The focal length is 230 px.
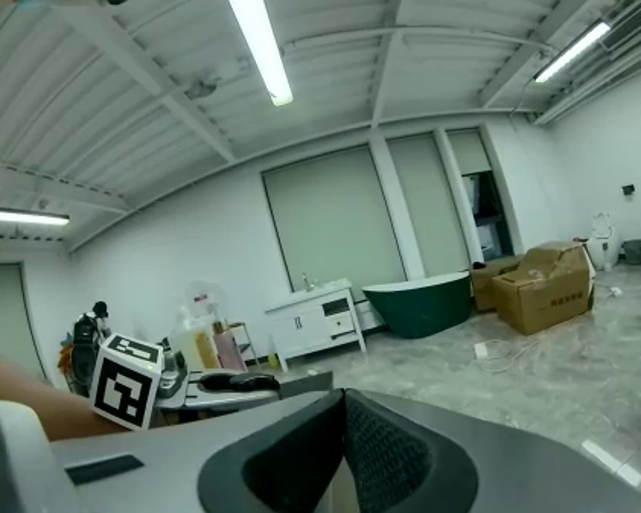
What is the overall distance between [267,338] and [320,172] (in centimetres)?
241.9

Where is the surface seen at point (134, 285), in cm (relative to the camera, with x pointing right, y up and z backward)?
(-299.8, -39.3, -321.5)

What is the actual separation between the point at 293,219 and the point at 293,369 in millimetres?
1938

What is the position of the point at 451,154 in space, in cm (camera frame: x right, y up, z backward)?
(185.1, 152.6, -292.5)

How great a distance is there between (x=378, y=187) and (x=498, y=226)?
2.12 meters

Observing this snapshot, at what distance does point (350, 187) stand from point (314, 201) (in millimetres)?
541

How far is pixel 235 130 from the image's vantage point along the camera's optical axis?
8.615ft

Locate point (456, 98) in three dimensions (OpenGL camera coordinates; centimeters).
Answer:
(189.1, 237.3, -271.8)

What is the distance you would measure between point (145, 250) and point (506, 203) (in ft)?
18.47

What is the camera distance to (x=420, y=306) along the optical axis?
219.6cm

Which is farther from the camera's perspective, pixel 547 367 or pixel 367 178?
pixel 367 178

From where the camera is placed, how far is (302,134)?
2911 millimetres

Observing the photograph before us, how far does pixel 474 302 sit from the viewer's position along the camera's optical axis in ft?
7.81

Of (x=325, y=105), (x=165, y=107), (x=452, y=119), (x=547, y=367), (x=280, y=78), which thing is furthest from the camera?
(x=452, y=119)

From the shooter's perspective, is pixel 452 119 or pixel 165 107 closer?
pixel 165 107

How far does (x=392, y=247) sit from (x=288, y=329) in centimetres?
173.4

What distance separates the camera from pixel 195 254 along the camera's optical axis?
316.4 cm

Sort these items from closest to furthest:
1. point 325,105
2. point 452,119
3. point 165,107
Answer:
point 165,107 < point 325,105 < point 452,119

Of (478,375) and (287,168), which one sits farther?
(287,168)

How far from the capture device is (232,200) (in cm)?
317.7

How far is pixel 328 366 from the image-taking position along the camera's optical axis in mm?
2280

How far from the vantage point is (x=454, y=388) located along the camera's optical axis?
124.5 centimetres

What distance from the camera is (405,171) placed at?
3.10 metres
